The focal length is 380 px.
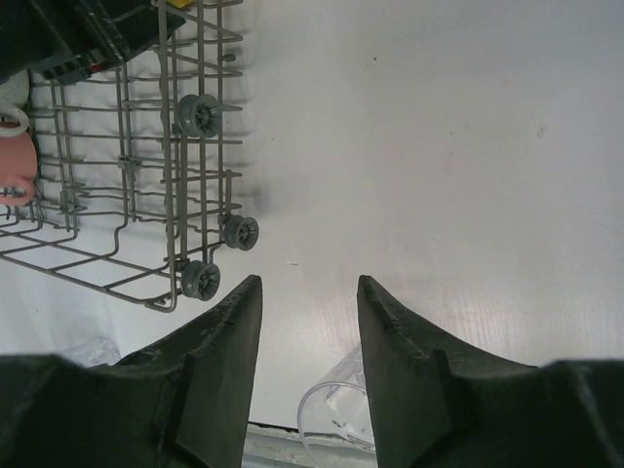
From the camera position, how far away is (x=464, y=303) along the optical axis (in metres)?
0.294

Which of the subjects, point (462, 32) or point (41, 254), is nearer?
point (462, 32)

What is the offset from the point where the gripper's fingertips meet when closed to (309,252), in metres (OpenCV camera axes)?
(-0.003, 0.000, 0.197)

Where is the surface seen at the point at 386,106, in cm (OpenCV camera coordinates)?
(5.4, -9.7, 28.9)

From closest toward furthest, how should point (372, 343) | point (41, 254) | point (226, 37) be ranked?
point (372, 343) < point (226, 37) < point (41, 254)

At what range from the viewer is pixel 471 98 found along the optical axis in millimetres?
263

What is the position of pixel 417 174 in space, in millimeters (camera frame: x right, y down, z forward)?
(78, -45, 290)

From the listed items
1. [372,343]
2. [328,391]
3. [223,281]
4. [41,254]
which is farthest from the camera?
[41,254]

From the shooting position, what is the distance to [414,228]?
299mm

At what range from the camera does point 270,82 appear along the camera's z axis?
32.8cm

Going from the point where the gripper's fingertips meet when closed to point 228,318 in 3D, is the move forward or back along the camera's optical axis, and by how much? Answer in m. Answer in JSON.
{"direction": "back", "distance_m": 0.051}

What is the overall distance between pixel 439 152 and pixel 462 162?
0.018 meters

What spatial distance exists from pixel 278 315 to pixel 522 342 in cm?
21.3

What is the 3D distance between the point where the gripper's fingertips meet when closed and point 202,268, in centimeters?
16.3

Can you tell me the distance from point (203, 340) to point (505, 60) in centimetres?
26.3

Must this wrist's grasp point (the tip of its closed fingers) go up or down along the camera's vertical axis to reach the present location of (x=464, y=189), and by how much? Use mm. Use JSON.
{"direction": "up", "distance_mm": 49}

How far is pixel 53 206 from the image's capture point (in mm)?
502

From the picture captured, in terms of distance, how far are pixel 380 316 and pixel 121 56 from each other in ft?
0.879

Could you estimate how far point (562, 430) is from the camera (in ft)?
0.111

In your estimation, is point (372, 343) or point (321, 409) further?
point (321, 409)

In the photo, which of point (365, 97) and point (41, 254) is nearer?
point (365, 97)

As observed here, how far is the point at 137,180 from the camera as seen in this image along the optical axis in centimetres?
42.2

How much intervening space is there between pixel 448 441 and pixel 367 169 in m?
0.263

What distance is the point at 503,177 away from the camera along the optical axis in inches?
10.41

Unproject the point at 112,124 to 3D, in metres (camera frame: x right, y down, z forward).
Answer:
(-0.227, -0.123, 0.424)

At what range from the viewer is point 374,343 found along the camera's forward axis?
0.107m

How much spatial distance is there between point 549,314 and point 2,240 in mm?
728
